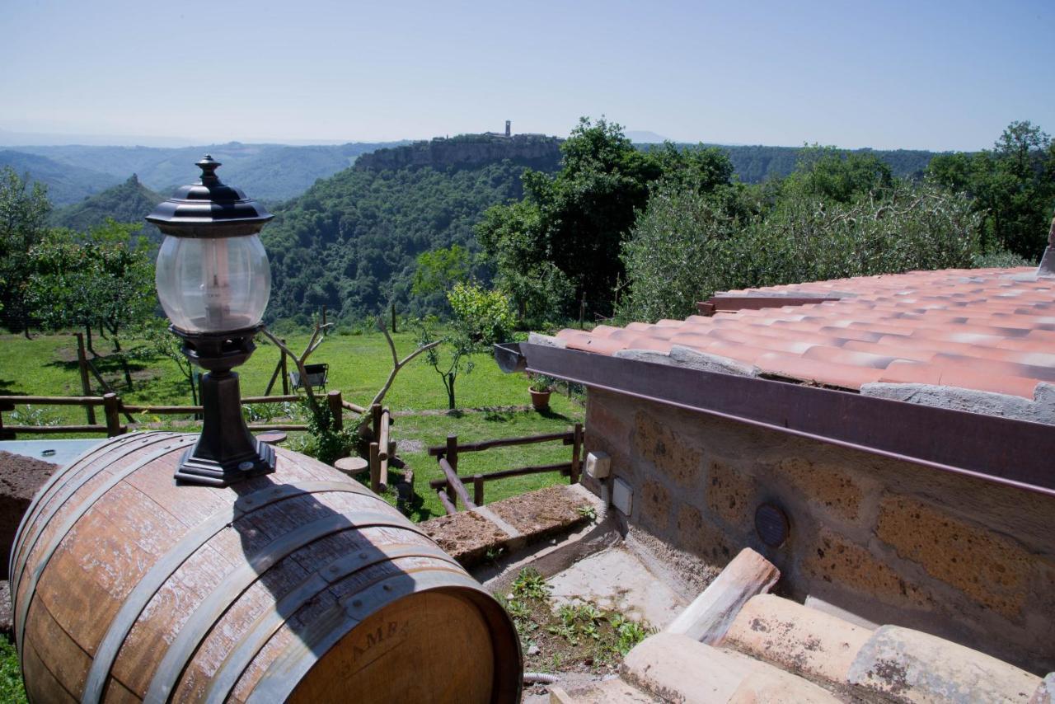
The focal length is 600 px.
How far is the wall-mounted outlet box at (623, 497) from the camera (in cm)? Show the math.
Opposite edges: (615, 478), (628, 516)
True span: about 22.6 cm
Span in the image = sqrt((628 - 615)^2 + (516 - 478)^2) = 40 px
Depth = focal length * true span / span in the image = 600 * 22.6 / 40 = 339.0 cm
